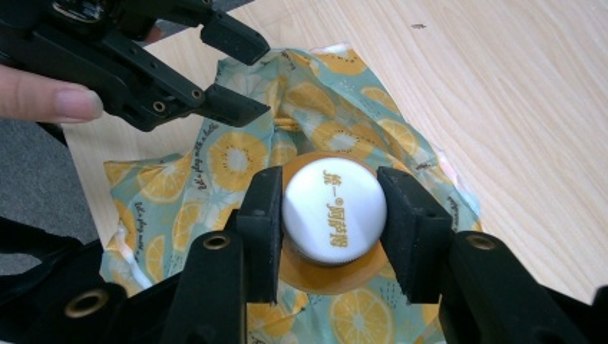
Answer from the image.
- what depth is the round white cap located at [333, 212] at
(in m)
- 0.090 m
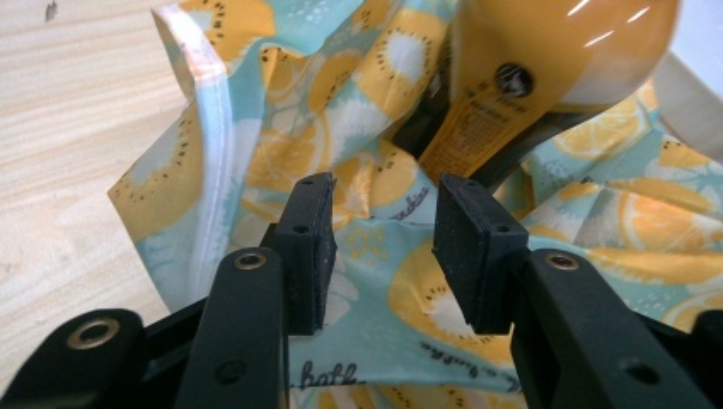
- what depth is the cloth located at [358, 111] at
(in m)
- 0.137 m
